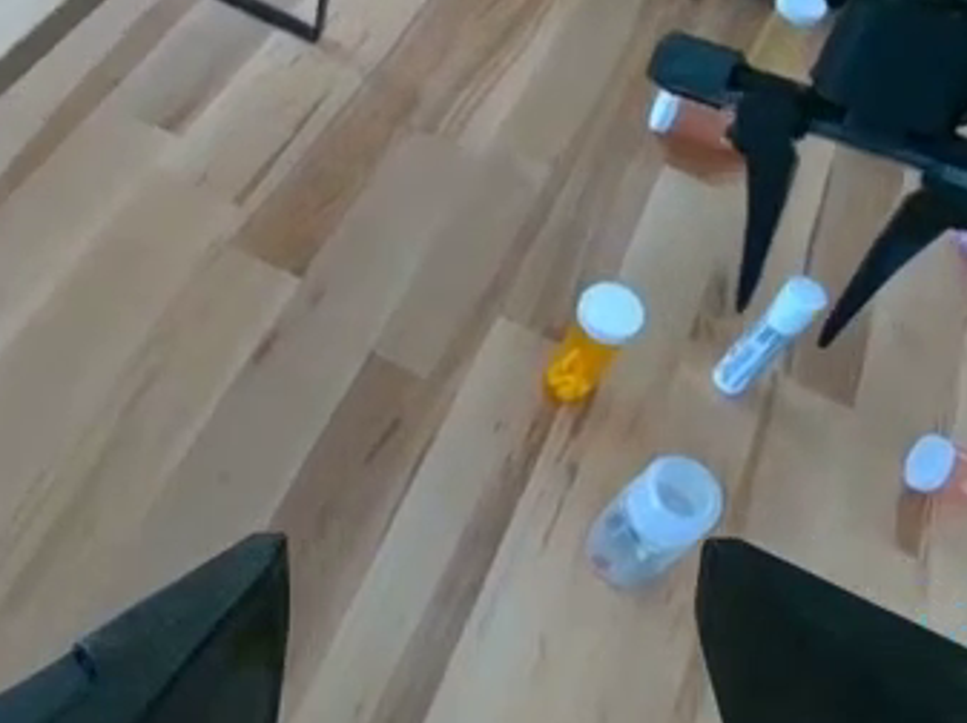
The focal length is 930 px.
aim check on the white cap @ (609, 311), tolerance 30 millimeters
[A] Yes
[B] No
[B]
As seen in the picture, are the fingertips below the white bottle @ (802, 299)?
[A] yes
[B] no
[A]
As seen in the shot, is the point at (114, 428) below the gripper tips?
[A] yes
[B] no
[B]
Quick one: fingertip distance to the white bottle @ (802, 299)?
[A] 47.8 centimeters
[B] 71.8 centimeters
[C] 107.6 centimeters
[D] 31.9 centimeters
[D]
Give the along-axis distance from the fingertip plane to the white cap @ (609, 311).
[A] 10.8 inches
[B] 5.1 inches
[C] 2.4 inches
[A]
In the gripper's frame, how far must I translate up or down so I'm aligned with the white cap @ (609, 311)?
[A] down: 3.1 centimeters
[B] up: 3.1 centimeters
[A]
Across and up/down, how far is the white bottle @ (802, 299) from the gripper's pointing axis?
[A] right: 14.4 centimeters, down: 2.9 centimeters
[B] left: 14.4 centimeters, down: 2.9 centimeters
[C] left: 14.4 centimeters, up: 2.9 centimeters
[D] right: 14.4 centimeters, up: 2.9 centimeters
[A]
